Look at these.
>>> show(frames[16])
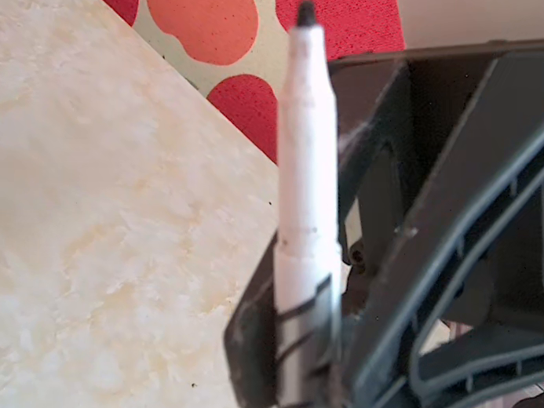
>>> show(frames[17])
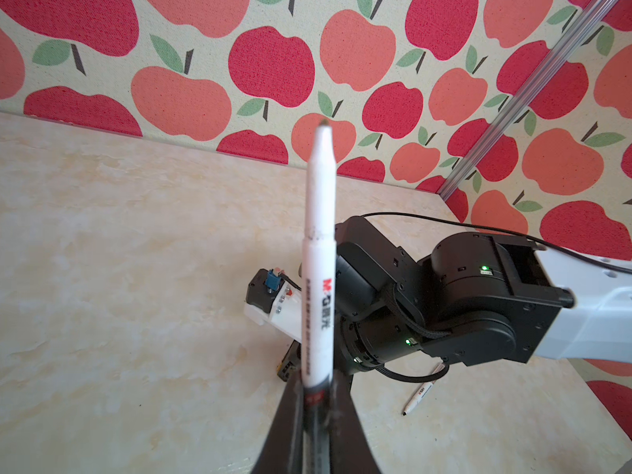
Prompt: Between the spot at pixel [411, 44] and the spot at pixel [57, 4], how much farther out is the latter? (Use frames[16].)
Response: Approx. 52.9 cm

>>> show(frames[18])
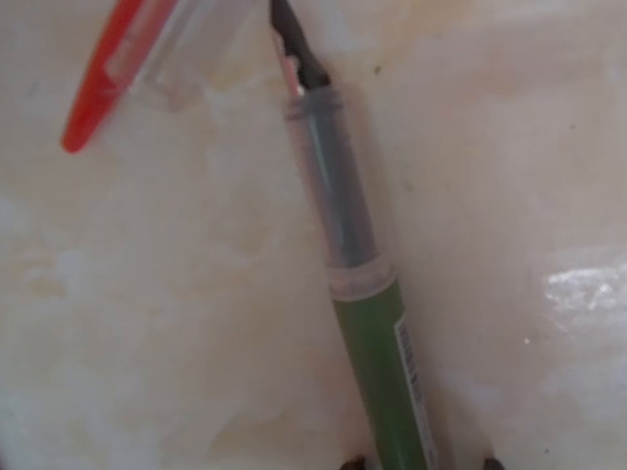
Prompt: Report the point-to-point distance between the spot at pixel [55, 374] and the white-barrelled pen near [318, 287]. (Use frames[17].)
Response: Approx. 34.8 cm

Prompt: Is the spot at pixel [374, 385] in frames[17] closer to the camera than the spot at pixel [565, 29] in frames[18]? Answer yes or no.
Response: No

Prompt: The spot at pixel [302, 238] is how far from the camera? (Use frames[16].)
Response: Approx. 8.2 cm

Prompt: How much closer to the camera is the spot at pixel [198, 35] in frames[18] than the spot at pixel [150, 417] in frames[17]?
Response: 20.1 cm

